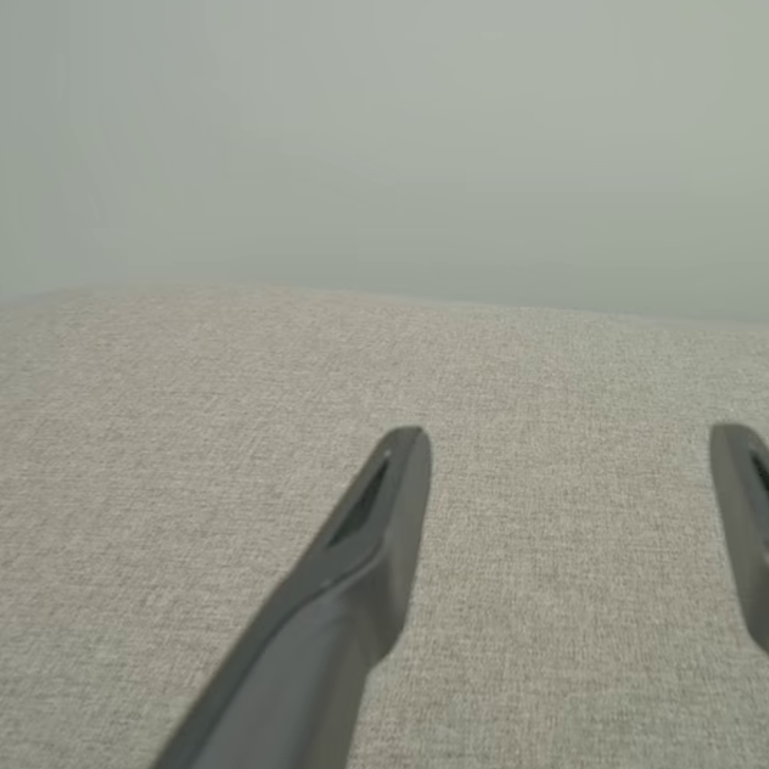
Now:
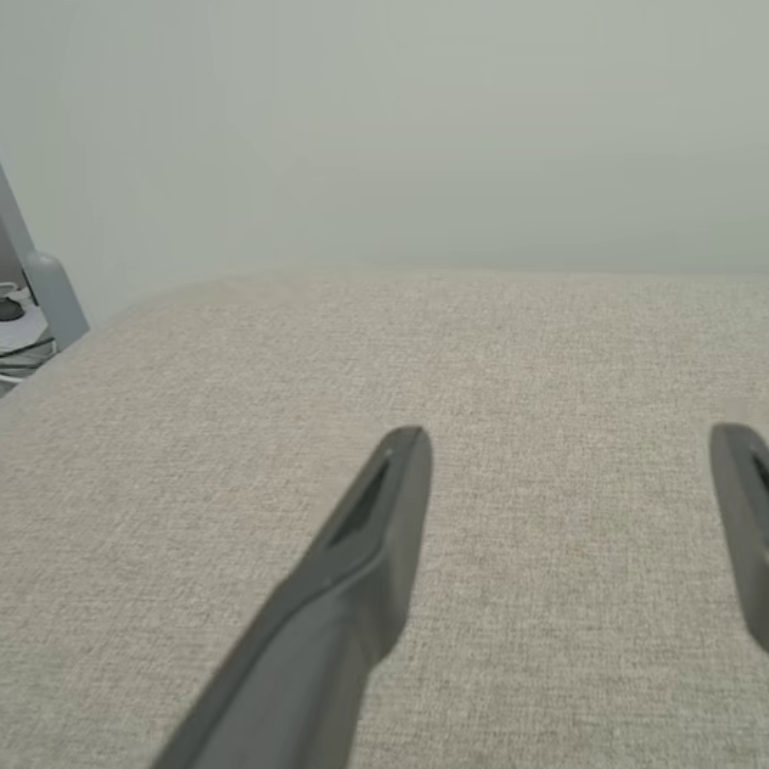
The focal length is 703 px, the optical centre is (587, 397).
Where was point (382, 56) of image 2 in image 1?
[304, 59]
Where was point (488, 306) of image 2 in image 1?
[387, 338]
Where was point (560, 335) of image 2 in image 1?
[462, 376]
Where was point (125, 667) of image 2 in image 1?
out of view
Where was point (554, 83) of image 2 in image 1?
[487, 103]
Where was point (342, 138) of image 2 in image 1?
[256, 141]
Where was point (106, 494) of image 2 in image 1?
out of view
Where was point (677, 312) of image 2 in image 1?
[594, 356]
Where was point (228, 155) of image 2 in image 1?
[130, 150]
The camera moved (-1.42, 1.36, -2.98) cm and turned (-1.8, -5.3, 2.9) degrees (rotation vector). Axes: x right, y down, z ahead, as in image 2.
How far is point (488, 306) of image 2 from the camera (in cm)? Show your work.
Match in image 1: (387, 338)
Lens distortion: small
Corrected for the turn = (387, 338) rotated by (1.8, 5.3, -2.9) degrees = (452, 326)
Disparity in x = 452 - 488 = -36 px
Pixels from centre = 452 - 587 = -135 px
Depth = (focal length * move right - pixels from centre * move ahead) / disparity = (703 * (-1.42) - (-135) * (-2.98)) / (-36) = (-998.26 - 402.3) / (-36) = -1400.56 / (-36) = 38.9 cm
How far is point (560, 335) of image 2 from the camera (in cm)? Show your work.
Match in image 1: (462, 376)
Lens distortion: small
Corrected for the turn = (462, 376) rotated by (1.8, 5.3, -2.9) degrees = (527, 359)
Disparity in x = 527 - 560 = -33 px
Pixels from centre = 527 - 587 = -60 px
Depth = (focal length * move right - pixels from centre * move ahead) / disparity = (703 * (-1.42) - (-60) * (-2.98)) / (-33) = (-998.26 - 178.8) / (-33) = -1177.06 / (-33) = 35.7 cm
